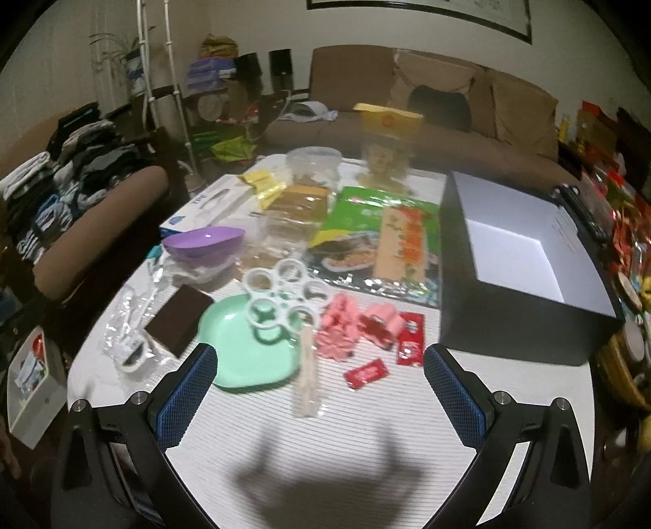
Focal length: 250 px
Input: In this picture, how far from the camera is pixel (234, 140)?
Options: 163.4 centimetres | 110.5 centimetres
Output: 110.5 centimetres
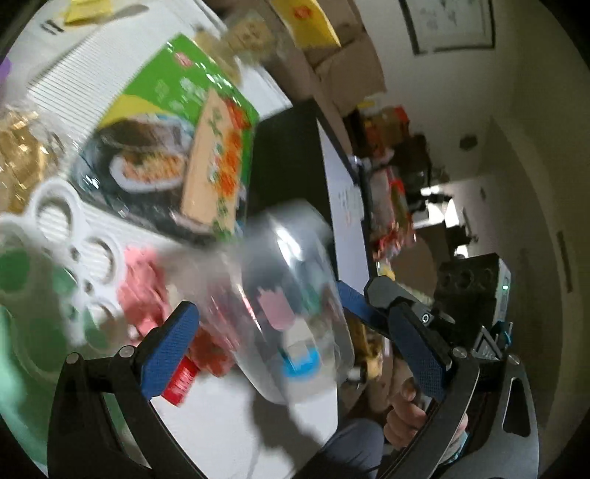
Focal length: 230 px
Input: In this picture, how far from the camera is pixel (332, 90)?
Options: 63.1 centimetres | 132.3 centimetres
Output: 132.3 centimetres
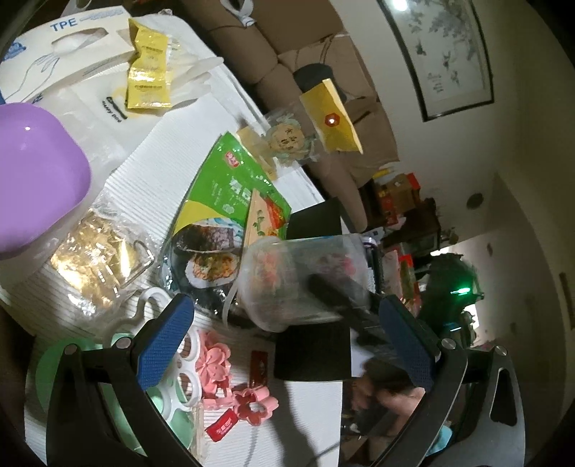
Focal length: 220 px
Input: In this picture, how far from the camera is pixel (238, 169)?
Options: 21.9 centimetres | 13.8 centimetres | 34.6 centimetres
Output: 34.6 centimetres
